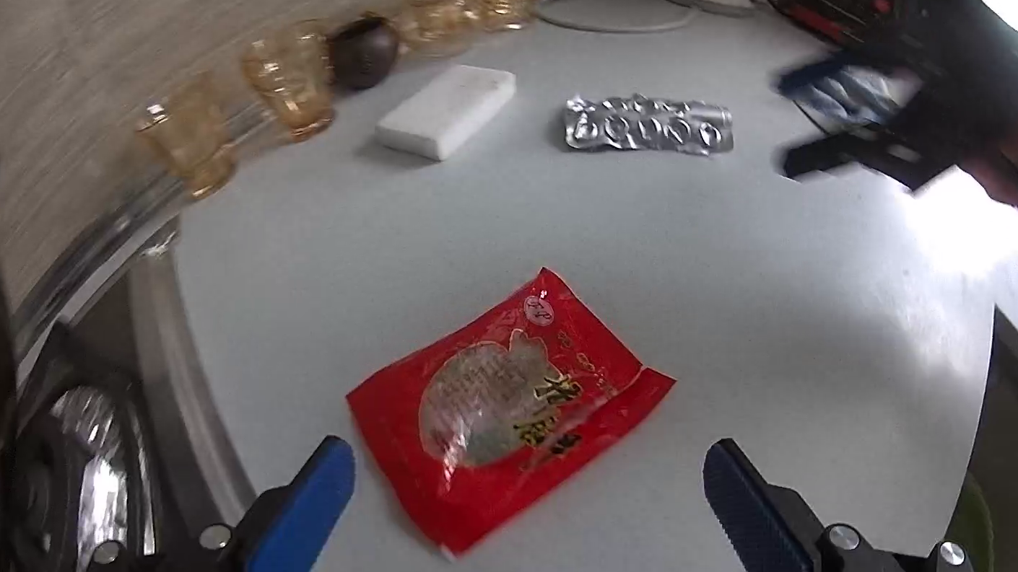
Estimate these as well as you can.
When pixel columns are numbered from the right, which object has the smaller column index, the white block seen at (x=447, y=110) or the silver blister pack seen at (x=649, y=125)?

the silver blister pack

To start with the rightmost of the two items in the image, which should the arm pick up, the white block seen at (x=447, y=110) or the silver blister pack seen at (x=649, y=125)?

the silver blister pack

